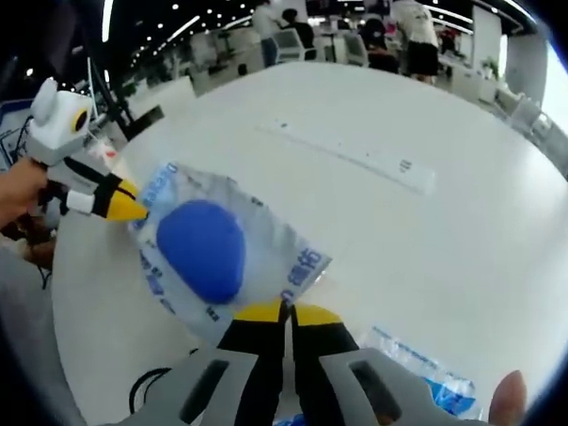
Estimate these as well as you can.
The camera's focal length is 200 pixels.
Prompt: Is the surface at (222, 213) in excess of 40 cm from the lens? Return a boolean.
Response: False

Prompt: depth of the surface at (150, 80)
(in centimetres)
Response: 306.9

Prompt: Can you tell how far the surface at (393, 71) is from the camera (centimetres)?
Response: 148.0

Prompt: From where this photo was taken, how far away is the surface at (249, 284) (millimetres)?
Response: 144

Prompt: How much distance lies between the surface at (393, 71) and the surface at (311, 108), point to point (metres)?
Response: 2.047

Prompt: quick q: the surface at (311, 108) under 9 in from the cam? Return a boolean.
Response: False

